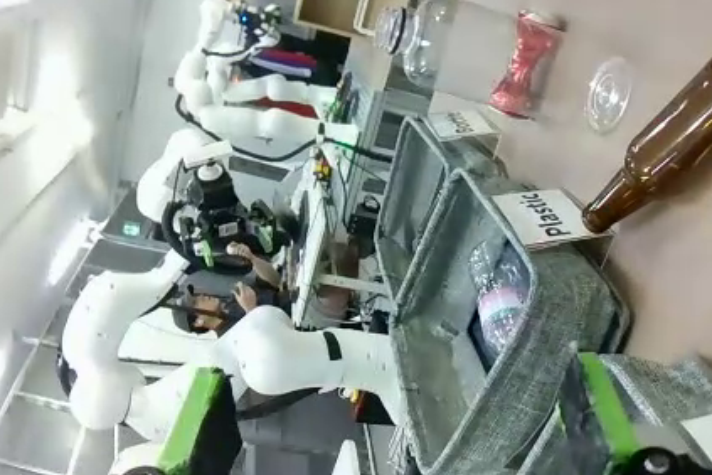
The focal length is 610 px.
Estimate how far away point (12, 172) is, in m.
3.166
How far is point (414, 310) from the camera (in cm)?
75.3
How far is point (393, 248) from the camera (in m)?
1.007
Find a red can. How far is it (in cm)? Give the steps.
Location: (524, 66)
Endpoints: (509, 115), (543, 18)
Span in the image = √((543 − 509)² + (115 − 18)²) = 103 px
True span ≈ 11.9 cm
Depth = focal length × true span ÷ span in the image = 610 × 11.9 ÷ 103 = 70.5 cm
